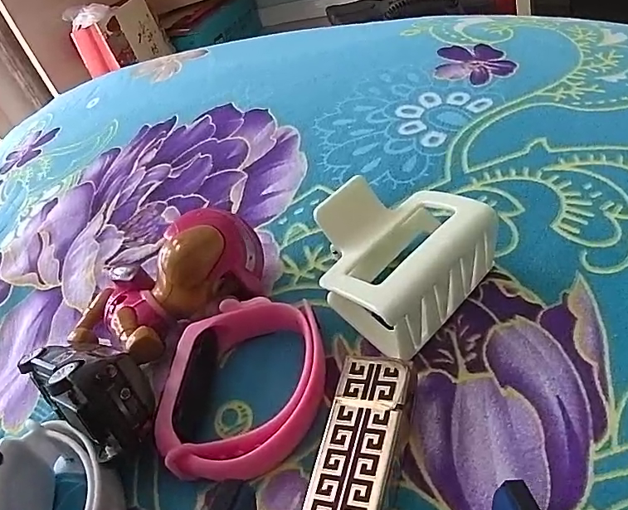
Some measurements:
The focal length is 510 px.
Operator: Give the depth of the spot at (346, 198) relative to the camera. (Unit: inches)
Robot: 6.5 in
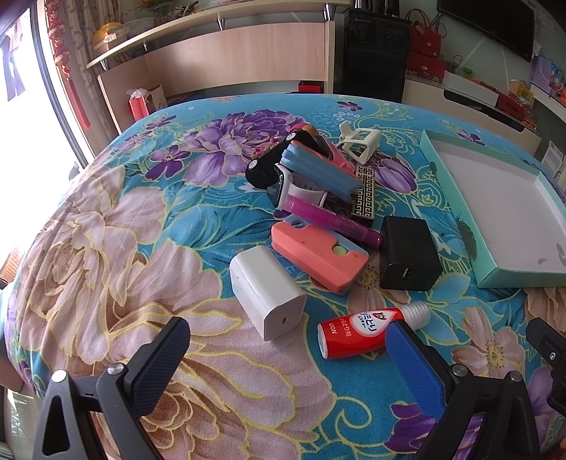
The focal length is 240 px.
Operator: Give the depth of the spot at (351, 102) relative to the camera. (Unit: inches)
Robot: 15.0 in
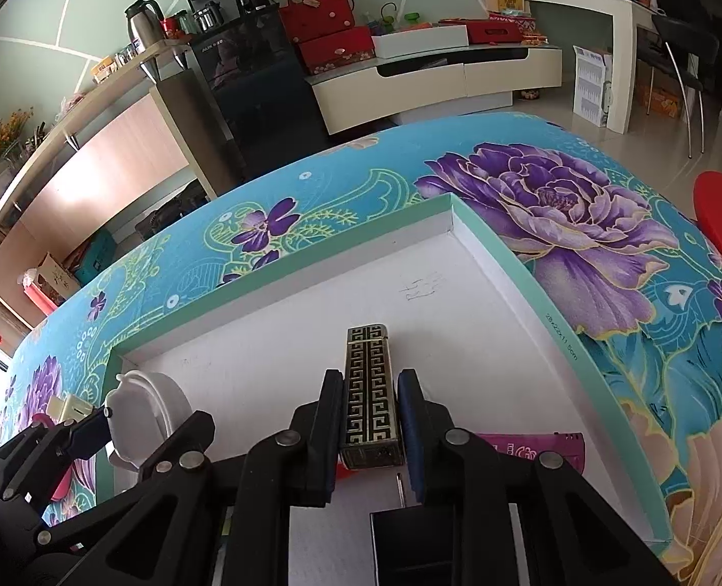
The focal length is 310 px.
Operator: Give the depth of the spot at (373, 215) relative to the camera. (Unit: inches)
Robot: 9.4 in
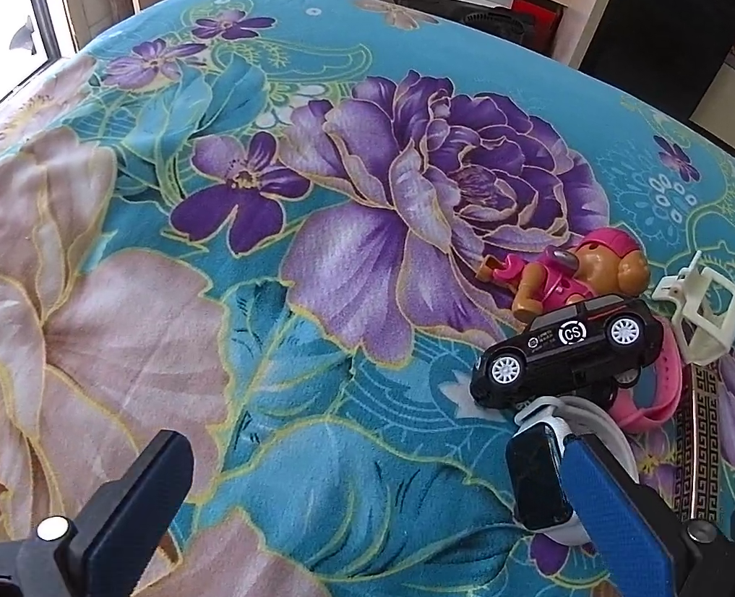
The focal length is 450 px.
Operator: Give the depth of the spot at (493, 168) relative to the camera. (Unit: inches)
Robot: 9.4 in
